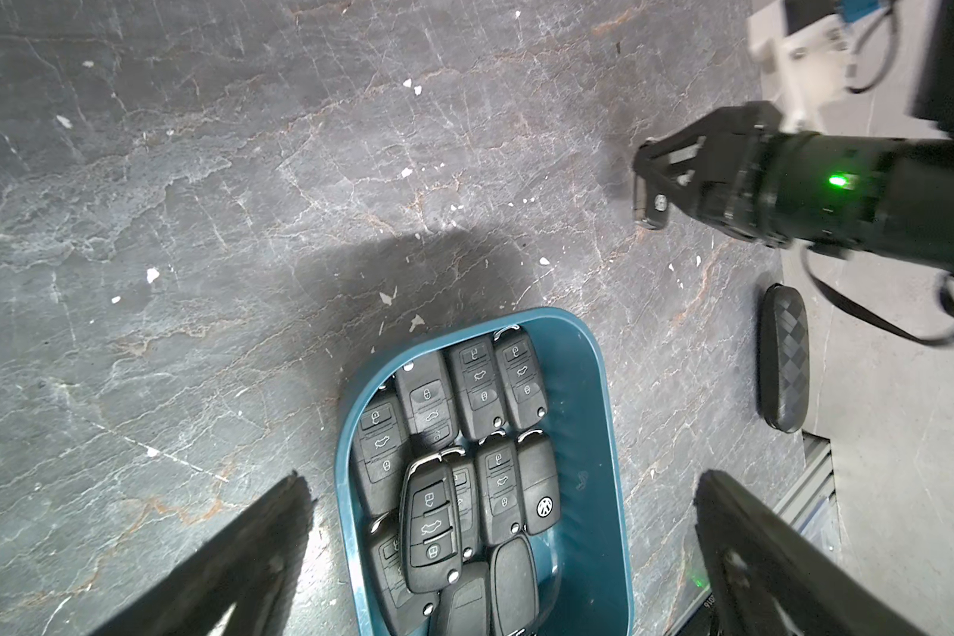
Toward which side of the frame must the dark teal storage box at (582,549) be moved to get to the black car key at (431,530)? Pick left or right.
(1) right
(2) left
(2) left
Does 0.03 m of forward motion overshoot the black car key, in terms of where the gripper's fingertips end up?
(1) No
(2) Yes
(1) No
